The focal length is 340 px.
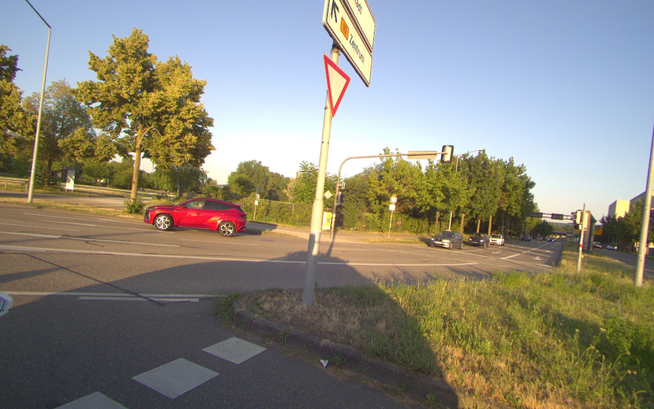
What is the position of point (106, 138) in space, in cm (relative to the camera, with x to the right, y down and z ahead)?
(-1296, -419, 1961)

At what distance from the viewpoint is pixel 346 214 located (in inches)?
1290

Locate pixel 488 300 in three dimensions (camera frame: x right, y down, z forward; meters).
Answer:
(3.05, 1.58, 6.40)

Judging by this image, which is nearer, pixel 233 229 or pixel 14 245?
pixel 14 245

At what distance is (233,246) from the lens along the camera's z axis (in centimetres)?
1251

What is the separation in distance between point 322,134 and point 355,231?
2933 cm

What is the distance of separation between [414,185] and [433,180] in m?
2.58

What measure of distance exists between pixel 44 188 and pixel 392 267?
30.5 m

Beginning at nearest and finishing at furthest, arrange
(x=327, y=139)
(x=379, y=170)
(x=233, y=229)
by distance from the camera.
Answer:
(x=327, y=139) → (x=233, y=229) → (x=379, y=170)

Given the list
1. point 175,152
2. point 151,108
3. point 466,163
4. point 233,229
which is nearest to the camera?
point 233,229

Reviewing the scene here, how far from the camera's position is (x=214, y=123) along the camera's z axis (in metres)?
23.3

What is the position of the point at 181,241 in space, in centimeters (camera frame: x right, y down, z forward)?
(-528, 96, 1202)

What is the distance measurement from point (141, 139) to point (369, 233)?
802 inches

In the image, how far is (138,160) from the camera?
20.3 m

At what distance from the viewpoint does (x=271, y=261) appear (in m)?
9.87

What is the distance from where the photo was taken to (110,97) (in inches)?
692

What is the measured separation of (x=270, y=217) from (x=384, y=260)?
60.3 feet

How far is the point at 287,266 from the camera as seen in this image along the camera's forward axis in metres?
9.36

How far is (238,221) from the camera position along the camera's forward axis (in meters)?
15.7

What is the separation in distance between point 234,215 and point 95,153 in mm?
10321

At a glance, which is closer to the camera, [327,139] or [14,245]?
[327,139]

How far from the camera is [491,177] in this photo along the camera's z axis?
39479 mm

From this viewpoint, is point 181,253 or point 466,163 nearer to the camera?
point 181,253
